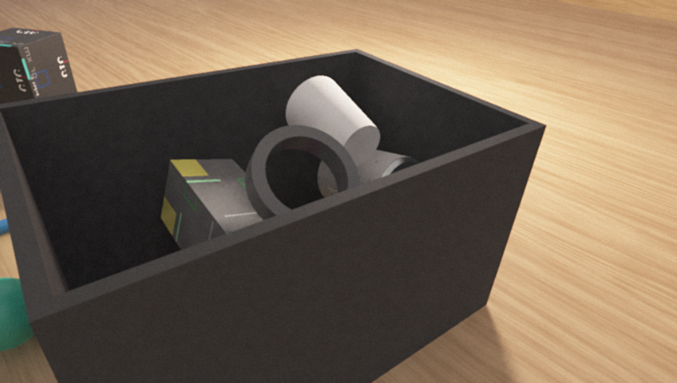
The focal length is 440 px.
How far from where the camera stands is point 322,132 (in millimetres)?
409

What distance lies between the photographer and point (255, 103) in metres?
0.49

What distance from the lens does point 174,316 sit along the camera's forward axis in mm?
226

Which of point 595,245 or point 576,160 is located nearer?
point 595,245

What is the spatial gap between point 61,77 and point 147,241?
29.0 centimetres

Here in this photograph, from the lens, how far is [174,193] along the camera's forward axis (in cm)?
43.2

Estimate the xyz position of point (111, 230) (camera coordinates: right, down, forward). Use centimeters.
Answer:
(-23.3, 4.0, 45.5)

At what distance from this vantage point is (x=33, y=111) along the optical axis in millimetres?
364

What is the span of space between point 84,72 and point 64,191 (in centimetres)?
79.4

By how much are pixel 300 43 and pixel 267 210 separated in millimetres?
1121

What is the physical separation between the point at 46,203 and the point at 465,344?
1.388ft

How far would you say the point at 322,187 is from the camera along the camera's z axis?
51.7 centimetres

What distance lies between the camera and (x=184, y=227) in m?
0.42

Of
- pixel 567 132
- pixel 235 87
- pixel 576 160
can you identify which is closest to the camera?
pixel 235 87

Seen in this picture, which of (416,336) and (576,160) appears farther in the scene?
(576,160)

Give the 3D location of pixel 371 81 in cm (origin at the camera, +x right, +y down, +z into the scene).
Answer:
(4.0, -13.1, 53.1)

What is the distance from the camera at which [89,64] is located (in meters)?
1.11
